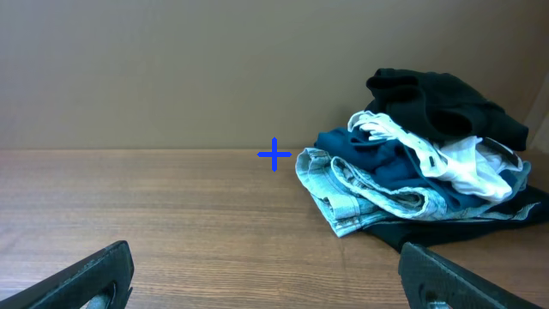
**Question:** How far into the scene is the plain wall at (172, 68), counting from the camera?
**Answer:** Around 56.6 cm

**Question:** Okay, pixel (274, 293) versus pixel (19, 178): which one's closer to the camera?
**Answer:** Pixel (274, 293)

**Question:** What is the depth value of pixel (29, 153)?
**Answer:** Around 65.1 cm

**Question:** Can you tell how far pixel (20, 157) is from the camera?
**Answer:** Around 62.8 cm

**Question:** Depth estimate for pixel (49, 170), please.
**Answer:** Around 56.8 cm

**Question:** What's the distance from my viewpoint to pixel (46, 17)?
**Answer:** Around 52.9 cm

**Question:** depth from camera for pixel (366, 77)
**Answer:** Around 56.5 cm

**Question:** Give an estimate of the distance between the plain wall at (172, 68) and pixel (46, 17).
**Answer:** Around 24.9 cm

